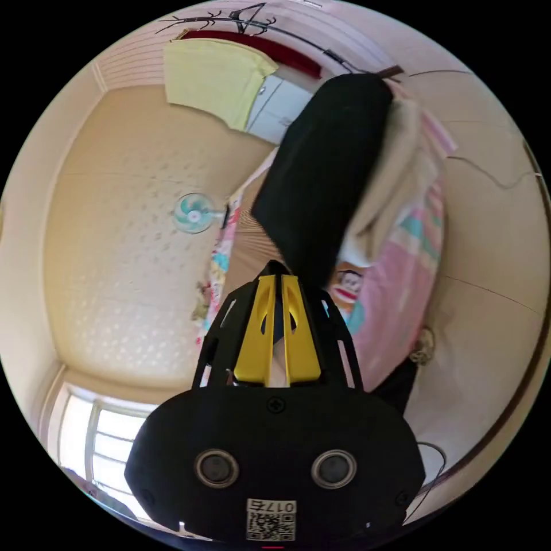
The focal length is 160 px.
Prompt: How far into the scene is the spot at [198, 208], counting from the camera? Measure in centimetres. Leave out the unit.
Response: 133.8

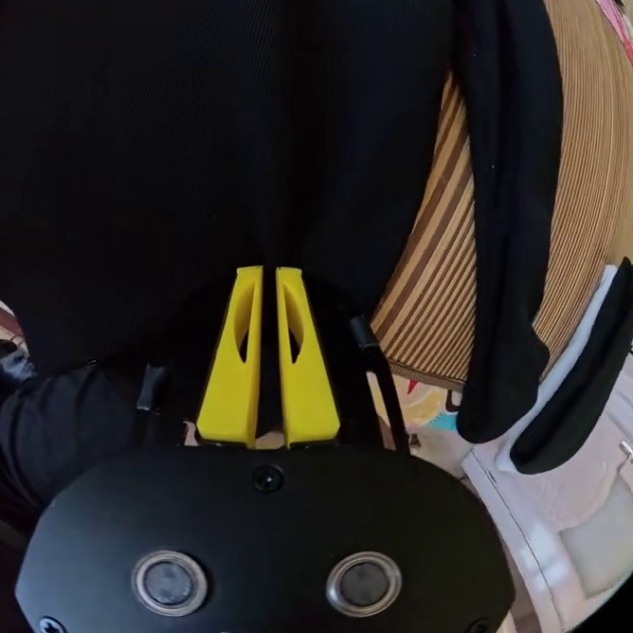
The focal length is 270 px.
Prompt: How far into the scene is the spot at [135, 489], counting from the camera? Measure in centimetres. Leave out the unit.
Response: 4.1

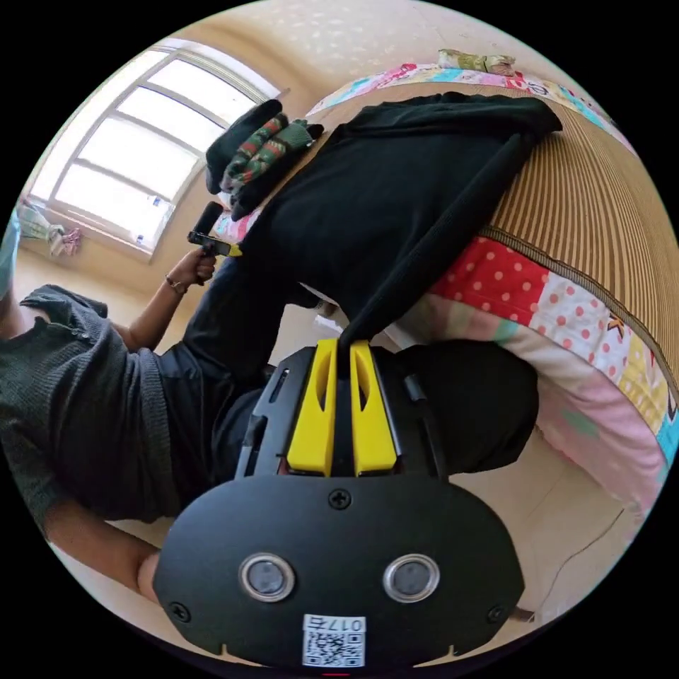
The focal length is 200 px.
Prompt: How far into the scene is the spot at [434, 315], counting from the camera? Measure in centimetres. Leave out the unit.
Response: 23.7

